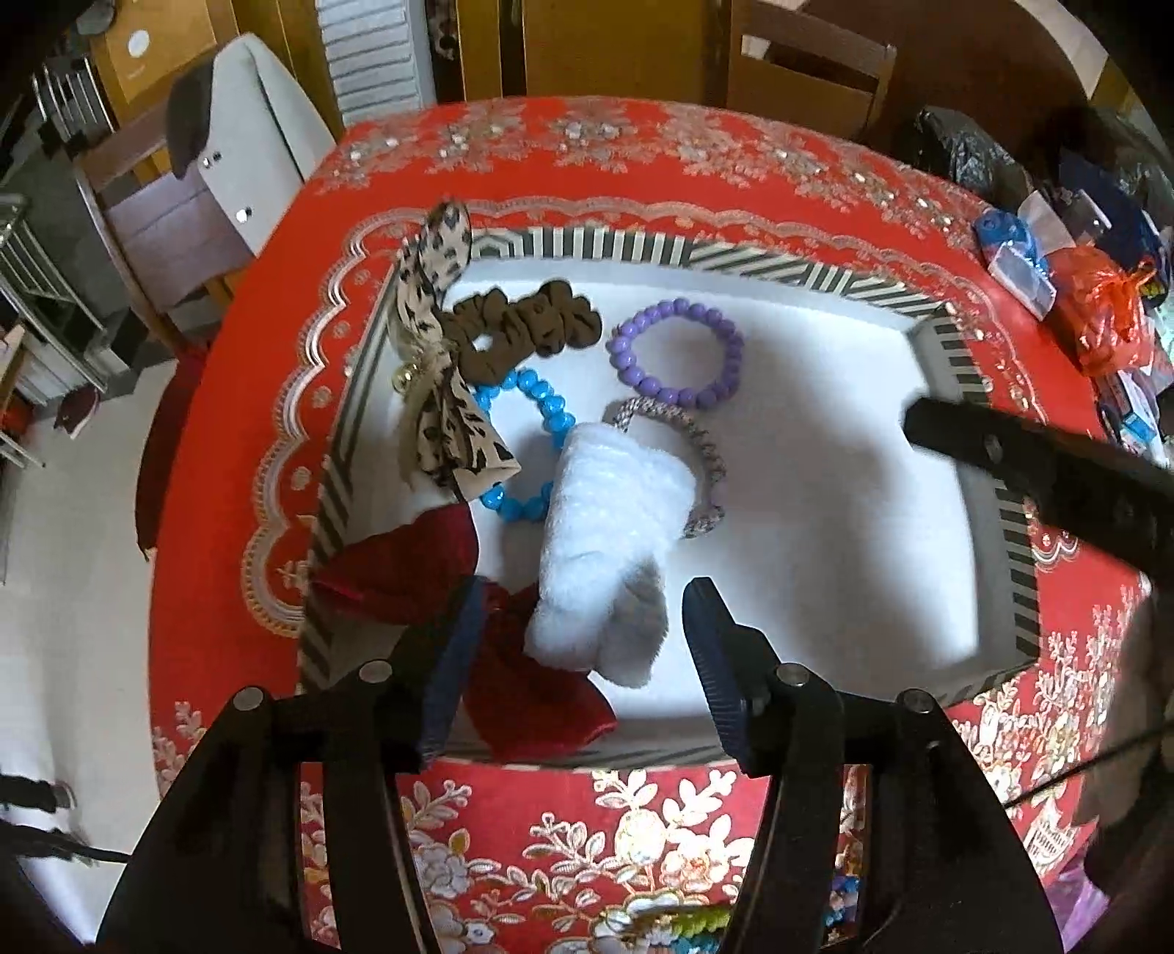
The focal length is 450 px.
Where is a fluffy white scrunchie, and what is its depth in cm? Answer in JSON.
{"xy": [621, 501], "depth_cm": 14.3}
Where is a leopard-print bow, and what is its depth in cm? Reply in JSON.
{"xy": [450, 439], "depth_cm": 16.5}
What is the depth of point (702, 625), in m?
0.10
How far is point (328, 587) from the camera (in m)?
0.13
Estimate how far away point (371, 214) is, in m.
0.26
